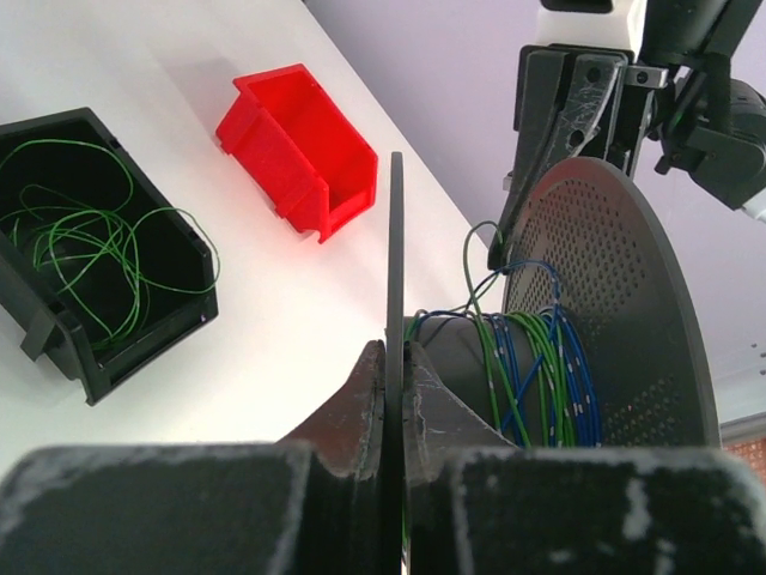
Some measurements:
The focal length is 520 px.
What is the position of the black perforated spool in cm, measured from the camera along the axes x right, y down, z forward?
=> (6.1, -2.1, 16.9)
